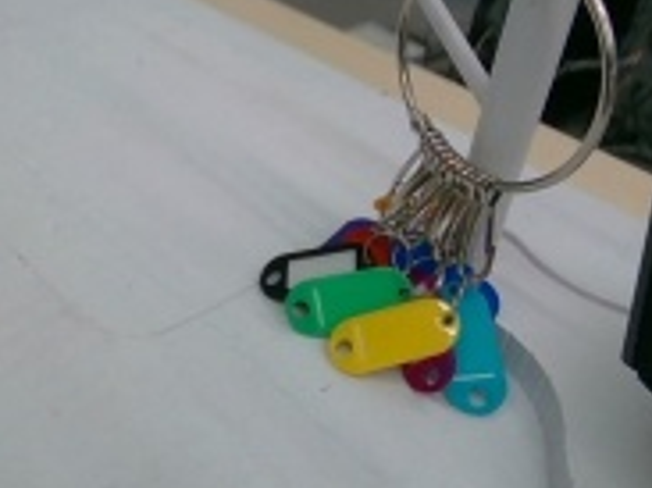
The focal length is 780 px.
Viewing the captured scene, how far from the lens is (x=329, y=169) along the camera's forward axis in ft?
1.288

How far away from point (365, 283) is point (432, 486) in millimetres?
75

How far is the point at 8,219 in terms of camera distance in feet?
1.078

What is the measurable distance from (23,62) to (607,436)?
36.4 cm

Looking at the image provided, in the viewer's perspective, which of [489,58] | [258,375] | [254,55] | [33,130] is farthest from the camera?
[489,58]

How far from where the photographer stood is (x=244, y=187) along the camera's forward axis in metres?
0.372

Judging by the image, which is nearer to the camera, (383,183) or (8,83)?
(383,183)

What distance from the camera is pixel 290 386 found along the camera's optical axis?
0.924ft

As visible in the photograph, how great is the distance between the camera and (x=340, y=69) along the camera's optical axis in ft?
1.704

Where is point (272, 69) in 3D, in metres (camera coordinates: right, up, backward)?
(-0.033, 0.107, -0.471)

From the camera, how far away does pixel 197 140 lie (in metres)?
0.399

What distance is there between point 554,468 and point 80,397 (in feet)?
0.508

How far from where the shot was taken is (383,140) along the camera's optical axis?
16.59 inches

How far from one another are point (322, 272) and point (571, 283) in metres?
0.098

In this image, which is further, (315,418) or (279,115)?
(279,115)

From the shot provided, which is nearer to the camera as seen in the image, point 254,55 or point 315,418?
point 315,418

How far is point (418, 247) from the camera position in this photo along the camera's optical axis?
12.03 inches

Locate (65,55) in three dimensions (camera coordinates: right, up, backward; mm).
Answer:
(-161, 117, -455)

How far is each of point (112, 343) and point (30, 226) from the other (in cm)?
8.0

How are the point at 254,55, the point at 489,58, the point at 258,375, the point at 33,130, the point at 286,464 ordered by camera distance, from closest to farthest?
the point at 286,464, the point at 258,375, the point at 33,130, the point at 254,55, the point at 489,58

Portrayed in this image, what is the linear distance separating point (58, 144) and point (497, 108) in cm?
21.8

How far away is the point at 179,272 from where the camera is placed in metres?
0.318

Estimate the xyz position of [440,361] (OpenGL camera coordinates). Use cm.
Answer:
(3.8, -4.0, -28.6)
